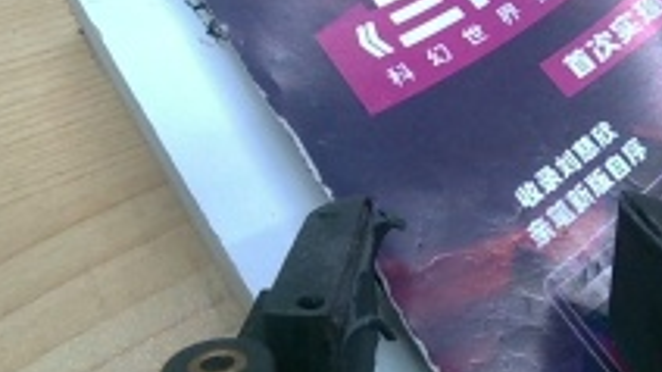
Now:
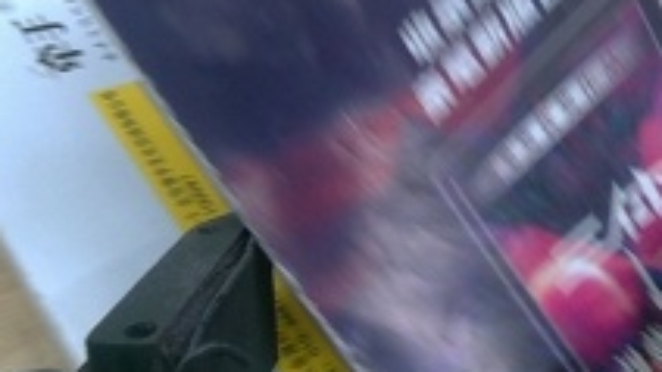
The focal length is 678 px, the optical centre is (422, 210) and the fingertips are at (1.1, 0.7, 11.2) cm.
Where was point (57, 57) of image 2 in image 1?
[220, 29]
